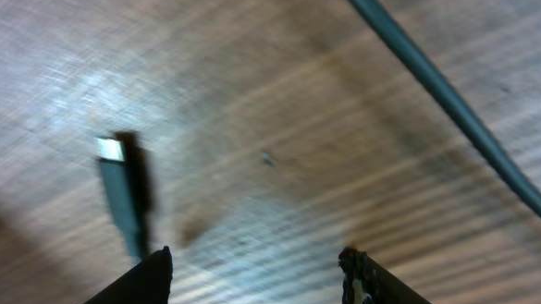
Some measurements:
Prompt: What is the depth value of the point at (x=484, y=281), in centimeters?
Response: 9.3

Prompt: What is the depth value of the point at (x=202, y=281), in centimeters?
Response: 10.5

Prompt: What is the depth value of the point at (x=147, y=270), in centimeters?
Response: 7.5

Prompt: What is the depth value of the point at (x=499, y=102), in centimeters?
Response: 7.6

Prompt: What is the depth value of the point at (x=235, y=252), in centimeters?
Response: 10.0

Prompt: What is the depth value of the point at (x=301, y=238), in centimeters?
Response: 9.5

